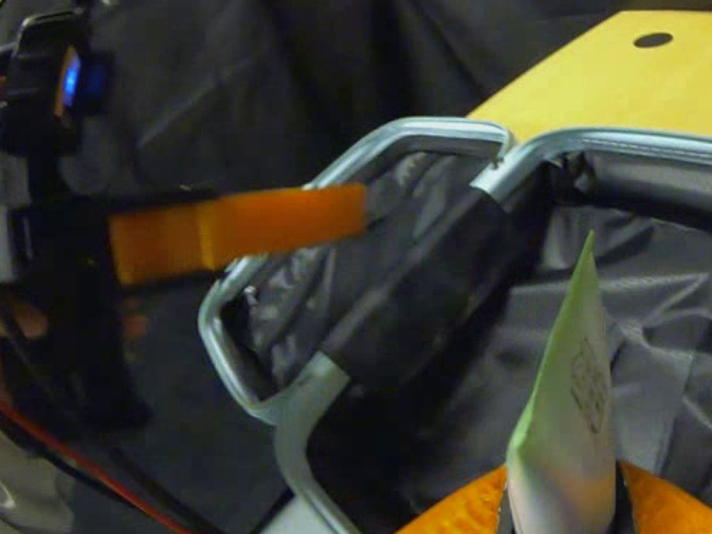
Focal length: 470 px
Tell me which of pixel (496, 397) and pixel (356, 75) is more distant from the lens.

pixel (356, 75)

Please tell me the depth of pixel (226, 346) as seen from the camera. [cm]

42.5

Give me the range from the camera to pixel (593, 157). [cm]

25.9

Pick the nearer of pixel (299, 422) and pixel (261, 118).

pixel (299, 422)

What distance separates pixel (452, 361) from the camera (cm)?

30.5

